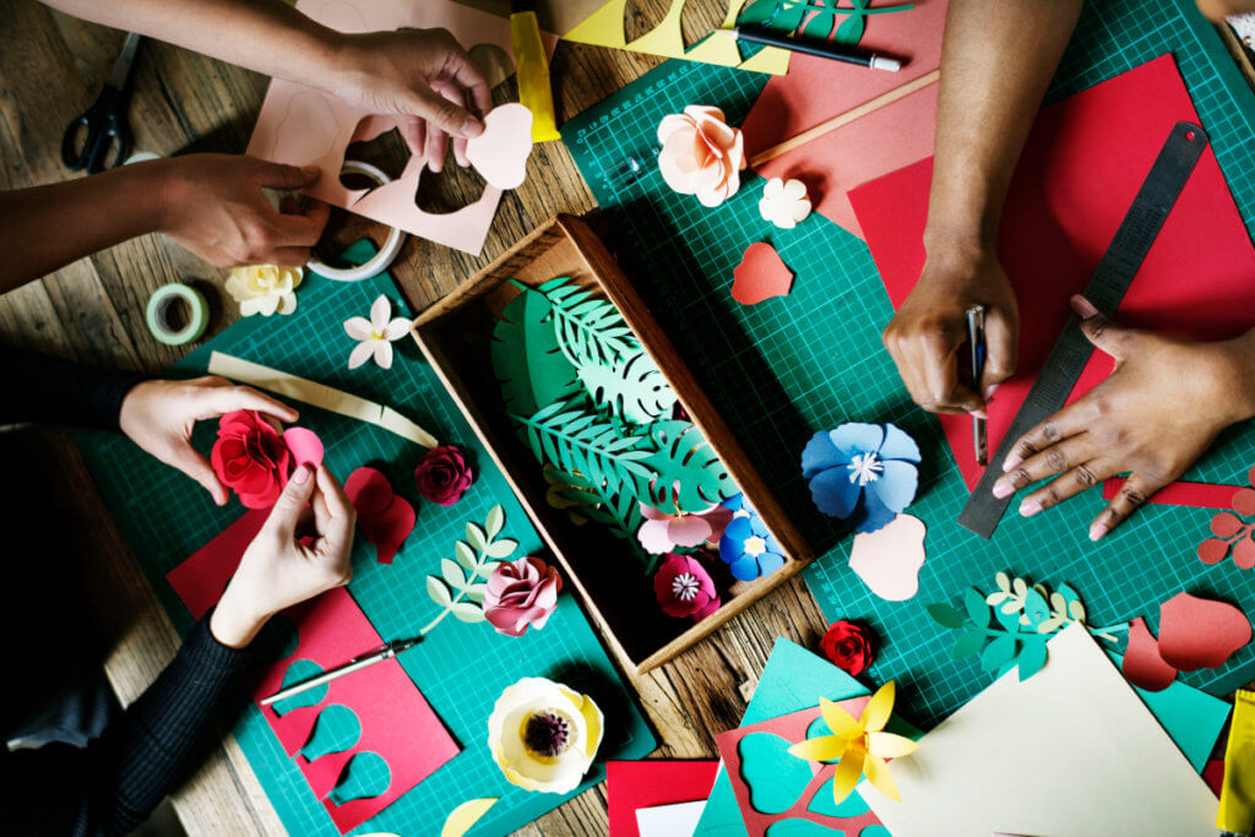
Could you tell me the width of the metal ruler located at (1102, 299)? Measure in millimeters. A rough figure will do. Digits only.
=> 27
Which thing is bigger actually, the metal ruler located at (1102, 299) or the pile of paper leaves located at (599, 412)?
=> metal ruler
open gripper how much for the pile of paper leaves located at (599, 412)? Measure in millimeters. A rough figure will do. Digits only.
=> 102
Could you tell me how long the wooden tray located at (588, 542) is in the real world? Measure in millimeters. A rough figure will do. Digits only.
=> 287
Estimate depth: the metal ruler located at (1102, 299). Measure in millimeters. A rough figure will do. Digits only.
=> 577
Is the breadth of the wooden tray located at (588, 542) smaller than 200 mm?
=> Yes
